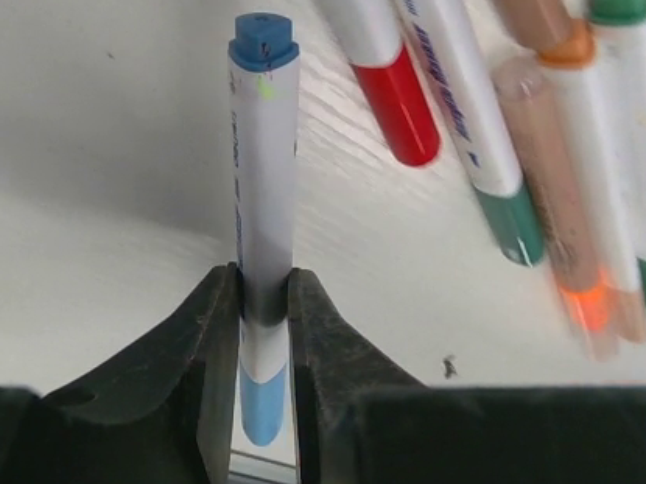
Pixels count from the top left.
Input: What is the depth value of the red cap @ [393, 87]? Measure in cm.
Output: ~13.3 centimetres
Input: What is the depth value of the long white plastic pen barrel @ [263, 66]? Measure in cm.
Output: ~10.5 centimetres
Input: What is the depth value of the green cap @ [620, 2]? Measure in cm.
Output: ~13.0 centimetres
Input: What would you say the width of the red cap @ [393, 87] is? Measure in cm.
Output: ~1.2 centimetres
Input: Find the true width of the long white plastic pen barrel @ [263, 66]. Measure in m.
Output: ~0.012 metres
